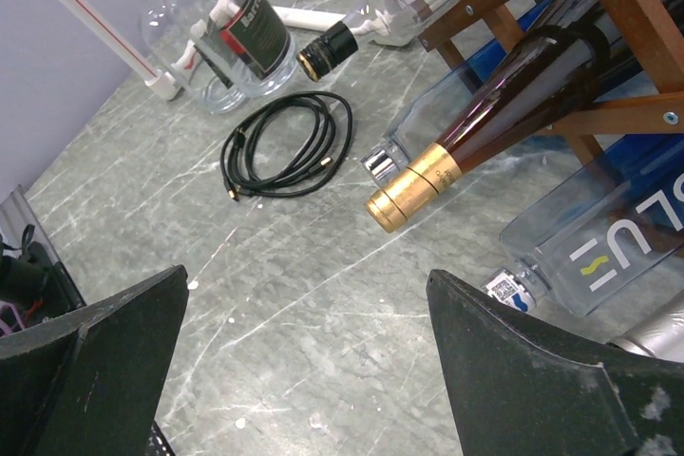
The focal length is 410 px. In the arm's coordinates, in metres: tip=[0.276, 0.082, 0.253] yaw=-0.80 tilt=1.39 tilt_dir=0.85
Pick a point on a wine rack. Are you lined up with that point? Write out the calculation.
Wine rack: pixel (678, 59)
Where the gripper would land if lowered straight down: (434, 378)
Offset right in the image ≈ 0.164 m
Offset up in the image ≈ 0.108 m
Image right, in the arm's axes = (cos(yaw), sin(yaw)) = (cos(-0.80), sin(-0.80)) = (0.697, -0.717)
Image up, in the arm's axes = (-sin(yaw), cos(yaw)) = (0.717, 0.697)
Move = offset right × image right + offset up × image up = 0.164 × (0.697, -0.717) + 0.108 × (0.717, 0.697) = (0.192, -0.042) m
Goal = tip + move = (0.276, 0.082) + (0.192, -0.042) = (0.468, 0.040) m
Distance to move = √(0.192² + (-0.042)²) = 0.197 m
Lined up (within 0.02 m)? 0.197 ≥ 0.02, so no
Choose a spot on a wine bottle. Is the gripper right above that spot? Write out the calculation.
Wine bottle: pixel (566, 61)
Where the gripper would land if lowered straight down: (434, 378)
Offset right in the image ≈ 0.127 m
Offset up in the image ≈ 0.147 m
Image right, in the arm's axes = (cos(yaw), sin(yaw)) = (cos(-0.80), sin(-0.80)) = (0.697, -0.717)
Image up, in the arm's axes = (-sin(yaw), cos(yaw)) = (0.717, 0.697)
Move = offset right × image right + offset up × image up = 0.127 × (0.697, -0.717) + 0.147 × (0.717, 0.697) = (0.194, 0.011) m
Goal = tip + move = (0.276, 0.082) + (0.194, 0.011) = (0.470, 0.093) m
Distance to move = √(0.194² + 0.011²) = 0.194 m
Lined up (within 0.02 m)? 0.194 ≥ 0.02, so no
